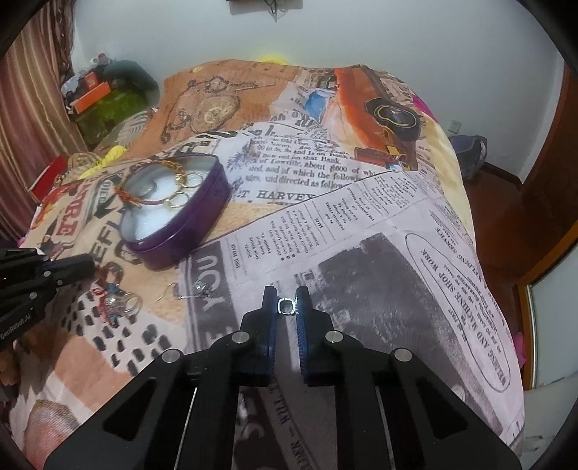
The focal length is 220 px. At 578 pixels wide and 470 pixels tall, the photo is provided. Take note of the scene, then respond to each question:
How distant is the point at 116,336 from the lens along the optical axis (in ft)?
0.37

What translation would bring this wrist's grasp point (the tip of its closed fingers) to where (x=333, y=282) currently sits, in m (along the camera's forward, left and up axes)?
(0.001, -0.030, 0.011)

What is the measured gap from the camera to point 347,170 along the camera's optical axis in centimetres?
19.2

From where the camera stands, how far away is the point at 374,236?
0.15m

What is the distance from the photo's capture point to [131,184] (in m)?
0.17

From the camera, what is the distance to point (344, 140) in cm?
38.5

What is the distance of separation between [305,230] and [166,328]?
11.5cm

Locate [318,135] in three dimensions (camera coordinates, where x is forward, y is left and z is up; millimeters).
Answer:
(322, -59, 163)

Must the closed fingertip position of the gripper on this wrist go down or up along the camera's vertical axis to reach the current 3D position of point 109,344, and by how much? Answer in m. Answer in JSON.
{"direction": "down", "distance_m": 0.036}

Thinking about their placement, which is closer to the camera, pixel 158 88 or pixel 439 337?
pixel 439 337

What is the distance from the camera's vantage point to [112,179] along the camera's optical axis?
0.802 ft

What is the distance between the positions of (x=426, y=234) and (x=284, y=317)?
120 millimetres

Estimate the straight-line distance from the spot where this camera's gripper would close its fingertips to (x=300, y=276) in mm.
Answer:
18

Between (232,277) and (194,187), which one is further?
(194,187)

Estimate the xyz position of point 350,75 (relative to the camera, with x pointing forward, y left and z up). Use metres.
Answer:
(0.498, -0.202, 0.477)

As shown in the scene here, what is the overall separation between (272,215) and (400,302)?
0.11 m

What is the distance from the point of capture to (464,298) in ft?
0.34

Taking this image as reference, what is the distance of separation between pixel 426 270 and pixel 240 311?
4.74 inches

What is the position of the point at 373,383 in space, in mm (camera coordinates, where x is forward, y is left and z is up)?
(52, -28, -43)

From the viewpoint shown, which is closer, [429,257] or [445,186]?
[429,257]

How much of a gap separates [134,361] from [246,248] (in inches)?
4.32

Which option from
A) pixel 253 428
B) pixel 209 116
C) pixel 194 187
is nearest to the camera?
pixel 253 428

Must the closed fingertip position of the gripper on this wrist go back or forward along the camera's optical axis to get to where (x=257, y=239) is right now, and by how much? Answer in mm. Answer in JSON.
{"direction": "forward", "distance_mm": 29}

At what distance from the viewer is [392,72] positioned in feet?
2.94

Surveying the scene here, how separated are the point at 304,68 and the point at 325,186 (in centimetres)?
66.4

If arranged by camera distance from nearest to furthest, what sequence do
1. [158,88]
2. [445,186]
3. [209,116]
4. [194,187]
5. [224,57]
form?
[194,187], [445,186], [209,116], [224,57], [158,88]

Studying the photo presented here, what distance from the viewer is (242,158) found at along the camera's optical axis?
21.0 cm
